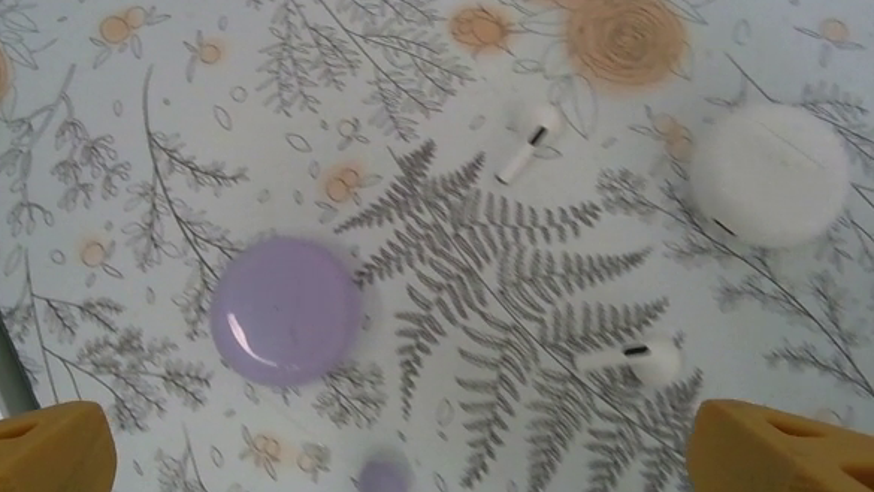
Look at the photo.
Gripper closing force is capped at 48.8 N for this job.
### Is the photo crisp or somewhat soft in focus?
Somewhat soft

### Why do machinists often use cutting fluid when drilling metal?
It cools and lubricates the drill bit, which helps it cut cleanly and last longer.

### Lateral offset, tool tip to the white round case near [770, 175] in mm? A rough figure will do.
121 mm right.

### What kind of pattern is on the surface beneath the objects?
Ferns, sprigs and orange flowers

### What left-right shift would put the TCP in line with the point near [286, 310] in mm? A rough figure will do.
37 mm left.

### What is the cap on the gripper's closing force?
48.8 N

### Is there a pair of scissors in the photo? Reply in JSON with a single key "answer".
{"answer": "no"}

